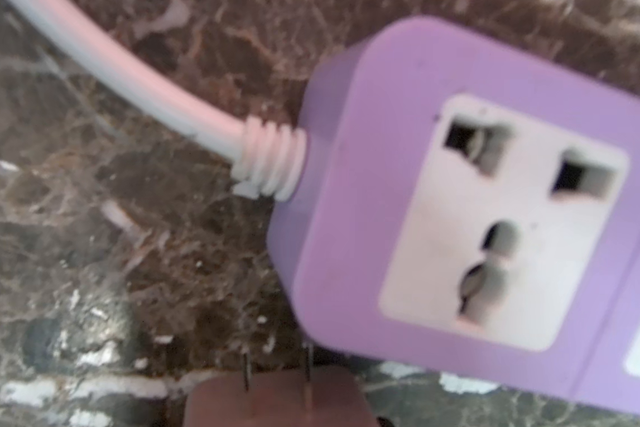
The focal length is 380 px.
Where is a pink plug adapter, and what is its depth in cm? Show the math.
Location: (495, 181)
Endpoints: (530, 390), (596, 81)
Size in the image = sqrt((596 - 530)**2 + (390 - 81)**2) = 316 px
True size ~ 4.9 cm
Distance from the camera = focal length * true size / size in the image = 380 * 4.9 / 316 = 5.9 cm
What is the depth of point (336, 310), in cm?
6.0
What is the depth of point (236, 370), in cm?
9.5
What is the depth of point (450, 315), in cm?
6.2
